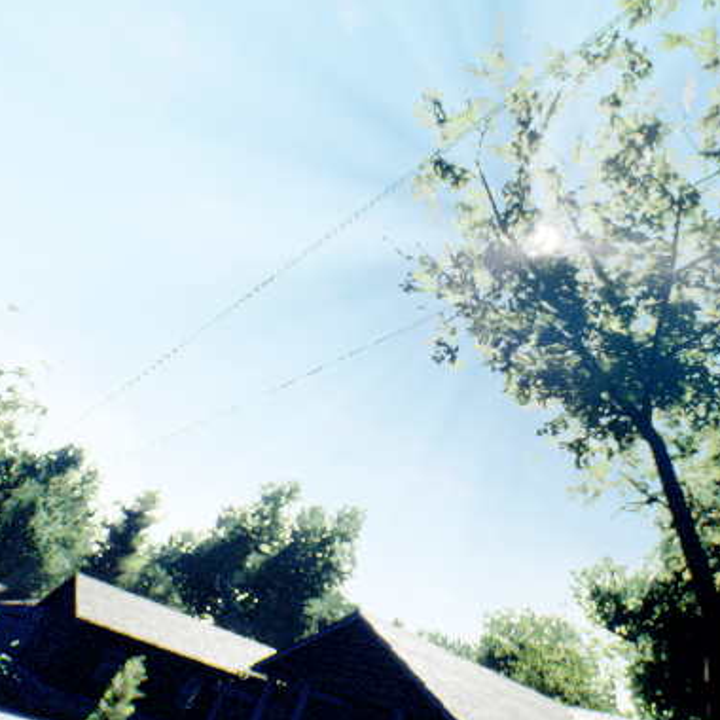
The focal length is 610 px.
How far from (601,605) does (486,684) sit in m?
19.5

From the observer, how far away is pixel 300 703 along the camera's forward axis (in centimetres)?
2016

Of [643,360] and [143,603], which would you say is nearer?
[643,360]

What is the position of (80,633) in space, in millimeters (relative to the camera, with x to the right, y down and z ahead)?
(-14847, 15016, 36421)

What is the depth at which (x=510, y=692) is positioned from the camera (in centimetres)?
1975

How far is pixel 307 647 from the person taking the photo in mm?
21292

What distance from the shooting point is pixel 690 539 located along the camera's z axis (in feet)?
38.0

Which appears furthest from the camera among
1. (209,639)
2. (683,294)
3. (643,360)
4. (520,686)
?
(209,639)

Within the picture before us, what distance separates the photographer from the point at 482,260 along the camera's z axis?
16557mm

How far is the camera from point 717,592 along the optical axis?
10898 millimetres

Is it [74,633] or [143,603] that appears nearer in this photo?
[74,633]

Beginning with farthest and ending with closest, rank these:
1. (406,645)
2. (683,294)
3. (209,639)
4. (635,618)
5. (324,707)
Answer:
(209,639)
(635,618)
(324,707)
(406,645)
(683,294)

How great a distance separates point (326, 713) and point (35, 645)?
80.1ft

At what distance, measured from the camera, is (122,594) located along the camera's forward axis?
41.9 m

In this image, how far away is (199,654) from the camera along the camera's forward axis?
38.6 m

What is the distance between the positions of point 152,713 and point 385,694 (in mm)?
25871

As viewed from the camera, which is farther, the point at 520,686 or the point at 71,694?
the point at 71,694

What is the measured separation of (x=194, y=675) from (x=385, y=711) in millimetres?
21823

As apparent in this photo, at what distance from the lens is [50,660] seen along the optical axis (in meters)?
36.9

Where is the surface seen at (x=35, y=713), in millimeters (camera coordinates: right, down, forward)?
(-15077, 16887, 32128)

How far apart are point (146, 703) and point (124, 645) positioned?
141 inches

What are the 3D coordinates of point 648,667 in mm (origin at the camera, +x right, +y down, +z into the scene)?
(19170, 20110, 37788)

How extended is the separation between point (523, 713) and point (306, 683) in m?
7.07
